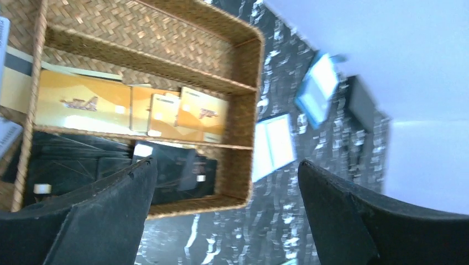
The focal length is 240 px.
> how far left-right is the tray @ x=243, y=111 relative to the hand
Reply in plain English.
I'd say 2.2cm to the right.
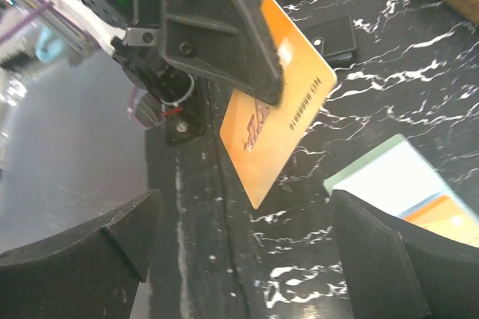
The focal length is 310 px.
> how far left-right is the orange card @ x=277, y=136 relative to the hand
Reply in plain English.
I'd say 1.4cm to the right.
